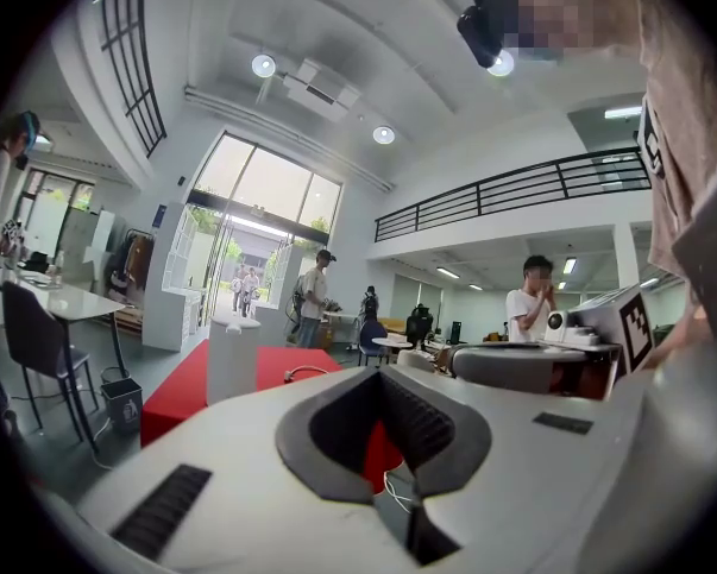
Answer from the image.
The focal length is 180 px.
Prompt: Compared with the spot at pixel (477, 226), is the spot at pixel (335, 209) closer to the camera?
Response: Nope

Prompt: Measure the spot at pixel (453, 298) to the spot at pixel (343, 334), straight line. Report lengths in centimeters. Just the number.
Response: 468

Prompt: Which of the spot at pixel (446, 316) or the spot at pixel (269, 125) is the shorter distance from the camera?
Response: spot at pixel (269, 125)

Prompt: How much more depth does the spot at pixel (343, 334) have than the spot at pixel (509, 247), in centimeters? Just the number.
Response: 148

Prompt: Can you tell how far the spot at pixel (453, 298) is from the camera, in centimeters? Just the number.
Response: 633

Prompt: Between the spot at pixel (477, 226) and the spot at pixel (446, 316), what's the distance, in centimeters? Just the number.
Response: 486

